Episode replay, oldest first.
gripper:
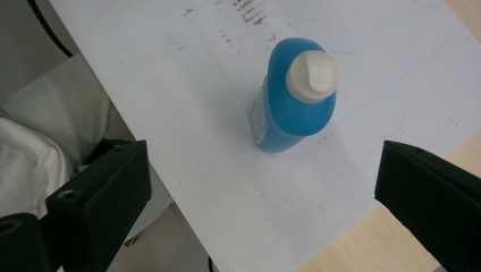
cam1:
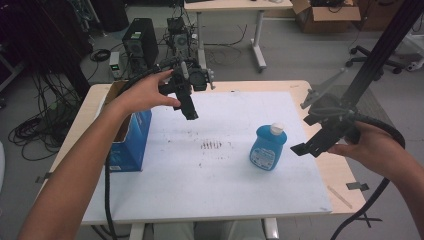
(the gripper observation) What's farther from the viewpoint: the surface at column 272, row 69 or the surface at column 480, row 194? the surface at column 272, row 69
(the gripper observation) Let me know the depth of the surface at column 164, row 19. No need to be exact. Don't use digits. thirty-six centimetres
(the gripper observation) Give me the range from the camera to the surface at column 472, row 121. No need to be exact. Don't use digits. thirty-five centimetres
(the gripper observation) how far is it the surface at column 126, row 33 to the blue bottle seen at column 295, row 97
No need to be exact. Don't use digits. thirty centimetres
